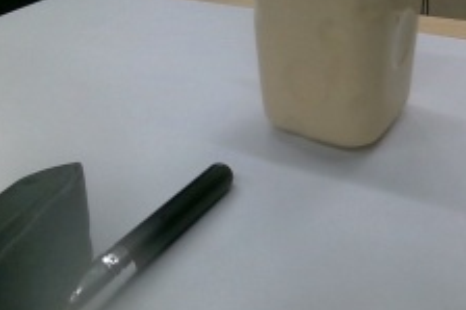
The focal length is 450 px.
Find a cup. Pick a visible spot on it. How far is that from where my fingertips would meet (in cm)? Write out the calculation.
Where the fingertips would meet: at (297, 175), depth ~ 11.2 cm
Cup: at (340, 36), depth ~ 23.1 cm
Forward = object depth - fingertip depth = 23.1 - 11.2 = 11.9 cm
Right of the fingertips ~ 3.1 cm
Down from the fingertips ~ -6.4 cm
Distance = sqrt(forward**2 + right**2 + down**2) = sqrt(11.9**2 + 3.1**2 + (-6.4)**2) = 13.9 cm
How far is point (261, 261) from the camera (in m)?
0.21
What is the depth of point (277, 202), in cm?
24.6
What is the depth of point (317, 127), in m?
0.28
